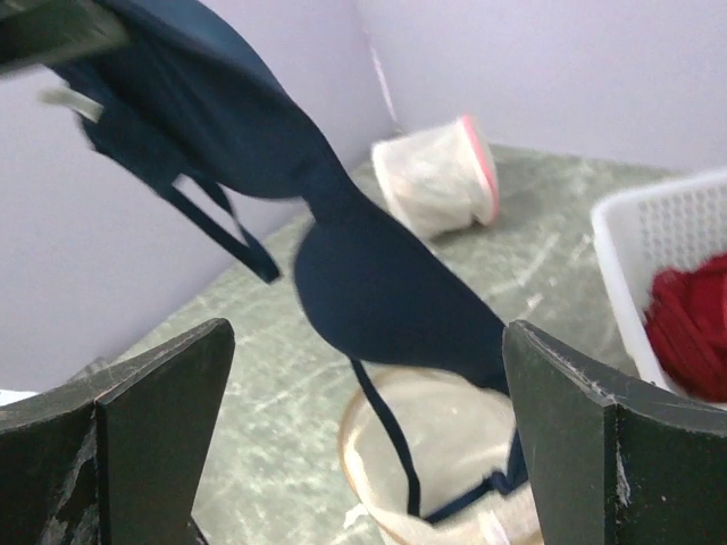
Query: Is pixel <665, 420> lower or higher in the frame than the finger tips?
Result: lower
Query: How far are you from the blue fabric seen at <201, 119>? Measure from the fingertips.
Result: 5.8 inches
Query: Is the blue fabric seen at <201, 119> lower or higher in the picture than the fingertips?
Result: higher
